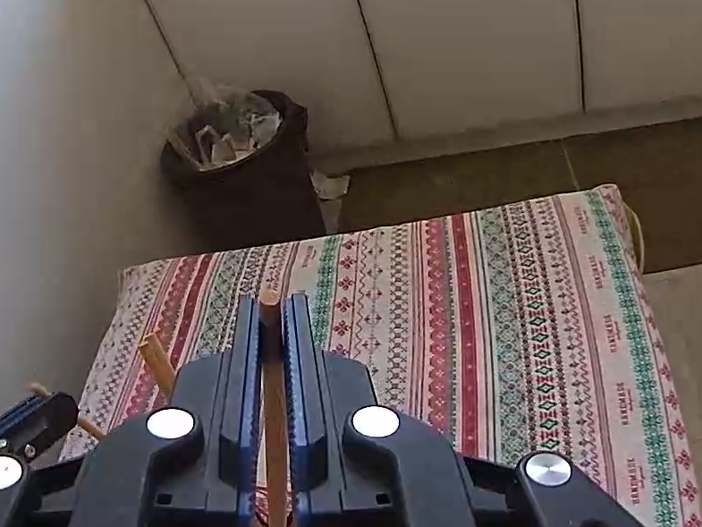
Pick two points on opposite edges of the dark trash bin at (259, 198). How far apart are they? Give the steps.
Real span ≈ 24.8 cm
Opposite edges: (169, 181), (306, 160)
Span in the image = √((306 - 169)² + (181 - 160)²) = 139 px
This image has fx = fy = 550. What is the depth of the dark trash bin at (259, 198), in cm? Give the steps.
Distance = focal length × real span / span in the image = 550 × 24.8 / 139 = 98.1 cm
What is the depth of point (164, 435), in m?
0.073
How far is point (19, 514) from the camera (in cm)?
5.7
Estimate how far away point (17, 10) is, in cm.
70.7
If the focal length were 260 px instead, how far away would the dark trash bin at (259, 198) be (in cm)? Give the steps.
Distance = focal length × real span / span in the image = 260 × 24.8 / 139 = 46.4 cm
